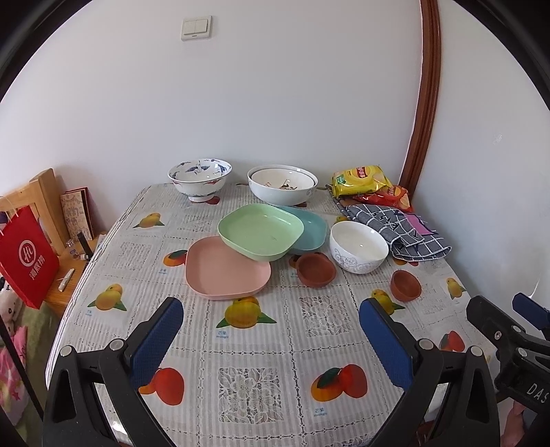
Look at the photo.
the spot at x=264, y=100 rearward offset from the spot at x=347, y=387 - 32.0 centimeters
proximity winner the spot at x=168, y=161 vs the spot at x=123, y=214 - the spot at x=123, y=214
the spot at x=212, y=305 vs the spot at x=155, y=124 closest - the spot at x=212, y=305
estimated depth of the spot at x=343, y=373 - 23.9 centimeters
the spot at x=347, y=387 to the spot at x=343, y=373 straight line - 2.3 centimeters
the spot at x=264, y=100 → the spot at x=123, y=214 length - 52.8 centimeters
